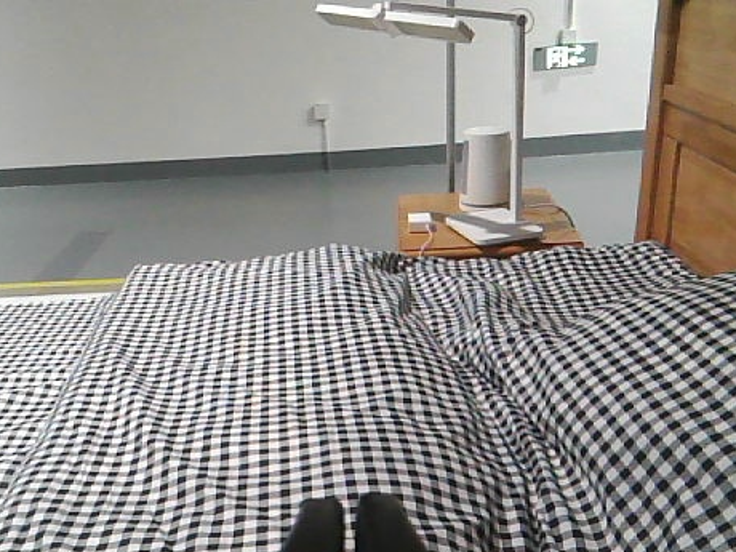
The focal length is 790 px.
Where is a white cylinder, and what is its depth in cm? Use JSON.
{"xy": [487, 143], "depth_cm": 188.3}
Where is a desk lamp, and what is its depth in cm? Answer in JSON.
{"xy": [495, 224], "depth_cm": 178.7}
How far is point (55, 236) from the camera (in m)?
3.903
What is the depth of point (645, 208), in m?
1.550
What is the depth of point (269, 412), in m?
0.917
